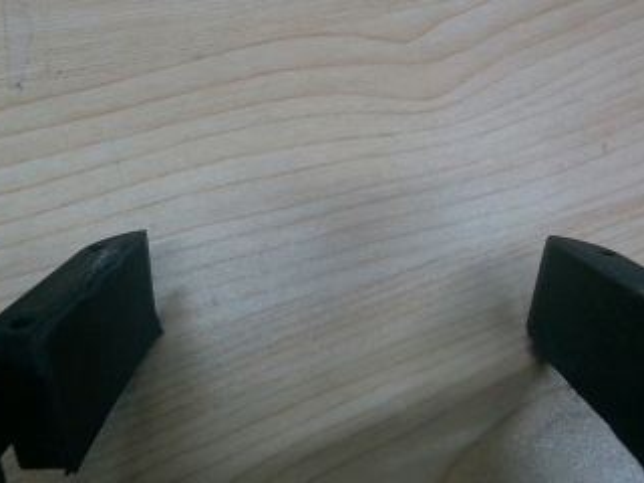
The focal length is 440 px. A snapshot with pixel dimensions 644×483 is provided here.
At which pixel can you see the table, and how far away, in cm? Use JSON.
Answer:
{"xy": [298, 121], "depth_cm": 12.6}

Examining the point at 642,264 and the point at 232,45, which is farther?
the point at 232,45

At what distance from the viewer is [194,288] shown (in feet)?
0.337

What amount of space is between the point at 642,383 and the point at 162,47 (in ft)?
0.480

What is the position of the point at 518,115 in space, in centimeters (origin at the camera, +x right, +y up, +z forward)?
(5.7, 3.7, 13.0)

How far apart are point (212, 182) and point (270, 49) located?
0.052 m

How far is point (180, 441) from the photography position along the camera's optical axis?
0.289 feet

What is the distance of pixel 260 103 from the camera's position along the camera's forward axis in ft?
0.421

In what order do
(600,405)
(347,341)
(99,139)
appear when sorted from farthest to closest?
(99,139)
(347,341)
(600,405)

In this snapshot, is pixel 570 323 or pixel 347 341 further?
pixel 347 341

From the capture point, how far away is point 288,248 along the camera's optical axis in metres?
0.108

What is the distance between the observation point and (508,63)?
139mm

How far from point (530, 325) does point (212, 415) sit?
7.3 cm

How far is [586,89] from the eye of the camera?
13.6 cm

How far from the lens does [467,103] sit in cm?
13.1

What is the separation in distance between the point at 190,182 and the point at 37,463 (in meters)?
0.074

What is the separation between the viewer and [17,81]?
0.421ft

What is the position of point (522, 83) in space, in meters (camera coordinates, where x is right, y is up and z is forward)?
(0.061, 0.048, 0.136)
